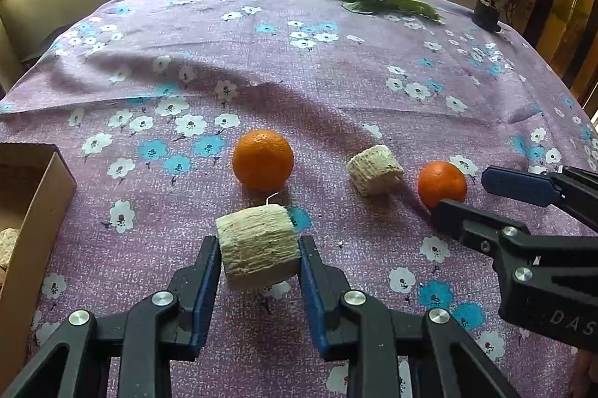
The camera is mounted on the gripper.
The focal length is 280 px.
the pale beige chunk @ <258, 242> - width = 3 cm.
